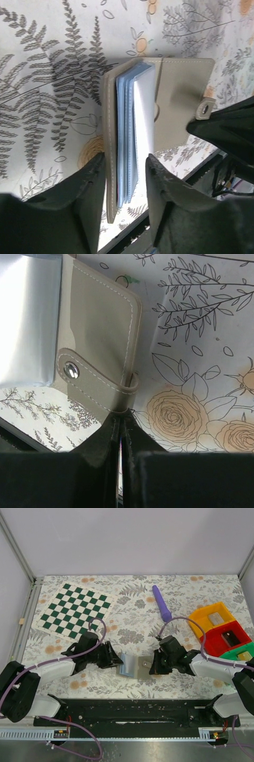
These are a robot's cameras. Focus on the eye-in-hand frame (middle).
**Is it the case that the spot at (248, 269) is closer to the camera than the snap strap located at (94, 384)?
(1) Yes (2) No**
(1) Yes

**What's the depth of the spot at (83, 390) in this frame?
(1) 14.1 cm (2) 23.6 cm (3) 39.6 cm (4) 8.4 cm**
(1) 14.1 cm

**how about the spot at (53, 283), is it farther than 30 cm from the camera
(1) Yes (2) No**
(2) No

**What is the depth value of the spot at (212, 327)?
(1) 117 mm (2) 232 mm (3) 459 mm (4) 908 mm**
(1) 117 mm

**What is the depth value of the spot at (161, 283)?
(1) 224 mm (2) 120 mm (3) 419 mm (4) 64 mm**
(2) 120 mm

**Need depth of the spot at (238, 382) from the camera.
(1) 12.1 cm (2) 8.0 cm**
(1) 12.1 cm

